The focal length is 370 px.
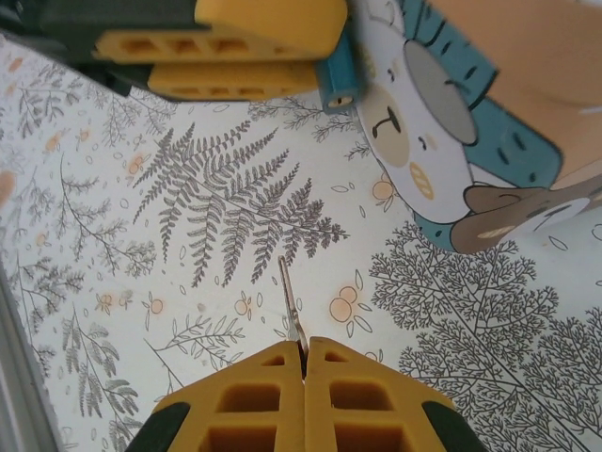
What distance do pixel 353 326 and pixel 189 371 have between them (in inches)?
3.49

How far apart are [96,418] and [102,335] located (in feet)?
0.146

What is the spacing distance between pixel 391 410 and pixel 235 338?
132mm

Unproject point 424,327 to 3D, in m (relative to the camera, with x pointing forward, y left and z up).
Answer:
(0.151, -0.050, -0.042)

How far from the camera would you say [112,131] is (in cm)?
28.9

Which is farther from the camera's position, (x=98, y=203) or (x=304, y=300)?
(x=98, y=203)

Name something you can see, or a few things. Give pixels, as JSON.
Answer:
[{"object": "thin key", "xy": [291, 305]}]

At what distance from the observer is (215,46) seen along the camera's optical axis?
0.098 metres

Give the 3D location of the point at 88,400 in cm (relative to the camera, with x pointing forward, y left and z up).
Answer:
(20.7, 12.0, -9.9)

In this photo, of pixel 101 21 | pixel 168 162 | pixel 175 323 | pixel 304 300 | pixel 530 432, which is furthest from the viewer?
pixel 168 162

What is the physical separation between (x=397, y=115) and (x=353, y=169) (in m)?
0.092

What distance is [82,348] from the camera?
223mm

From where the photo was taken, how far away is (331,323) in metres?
0.167

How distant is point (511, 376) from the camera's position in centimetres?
13.4

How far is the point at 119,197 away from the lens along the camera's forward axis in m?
0.257

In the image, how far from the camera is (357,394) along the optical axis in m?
0.074

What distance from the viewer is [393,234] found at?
16.9cm

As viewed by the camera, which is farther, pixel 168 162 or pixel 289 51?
pixel 168 162
